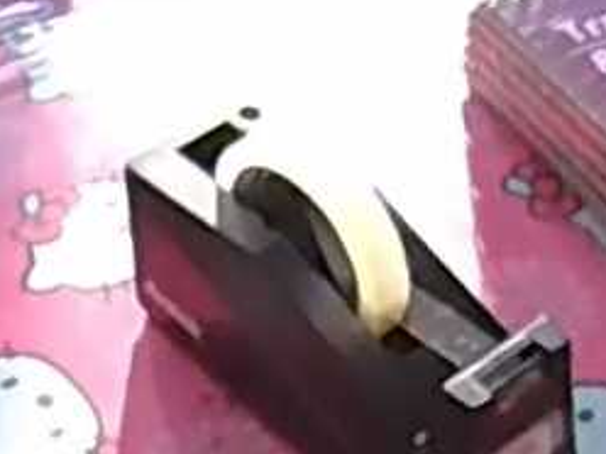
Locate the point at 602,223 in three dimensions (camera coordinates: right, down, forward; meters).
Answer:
(0.143, -0.002, 0.757)

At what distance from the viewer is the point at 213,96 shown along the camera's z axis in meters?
0.841

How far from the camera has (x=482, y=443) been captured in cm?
56.8

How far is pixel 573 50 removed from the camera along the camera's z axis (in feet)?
2.534

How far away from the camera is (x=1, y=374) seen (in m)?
0.683

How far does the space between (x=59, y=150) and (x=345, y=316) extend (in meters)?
0.259

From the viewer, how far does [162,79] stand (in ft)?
2.795

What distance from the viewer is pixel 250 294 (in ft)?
2.041

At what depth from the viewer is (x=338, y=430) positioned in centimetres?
61.5

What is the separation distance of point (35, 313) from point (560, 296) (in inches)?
9.57

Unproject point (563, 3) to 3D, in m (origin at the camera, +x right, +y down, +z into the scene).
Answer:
(0.132, -0.115, 0.793)

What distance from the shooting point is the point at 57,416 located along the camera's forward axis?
2.186ft

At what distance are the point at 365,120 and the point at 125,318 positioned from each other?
0.632 ft

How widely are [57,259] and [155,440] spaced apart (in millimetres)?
127

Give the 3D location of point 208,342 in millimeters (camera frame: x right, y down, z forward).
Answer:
(-41, 51, 663)

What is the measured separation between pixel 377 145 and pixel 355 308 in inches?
8.80

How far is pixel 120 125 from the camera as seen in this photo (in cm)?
82.0
